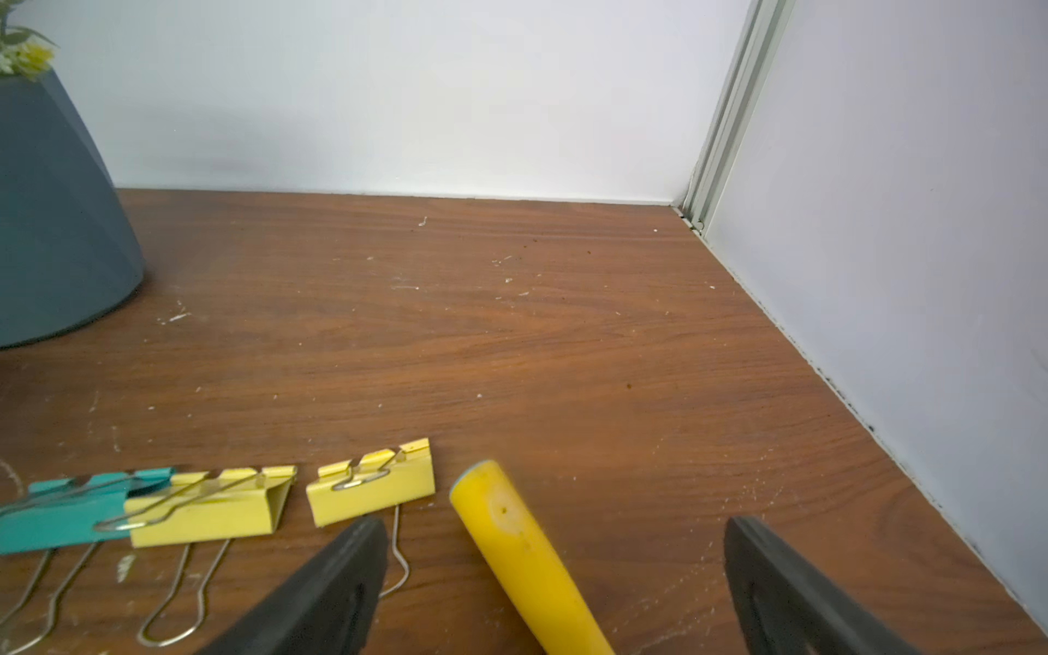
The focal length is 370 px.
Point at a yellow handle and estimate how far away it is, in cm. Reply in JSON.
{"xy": [504, 528], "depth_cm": 14.8}
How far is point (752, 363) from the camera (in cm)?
28.0
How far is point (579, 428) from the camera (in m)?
0.219
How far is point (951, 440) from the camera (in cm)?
22.3
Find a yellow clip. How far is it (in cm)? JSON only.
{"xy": [391, 478], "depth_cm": 17.2}
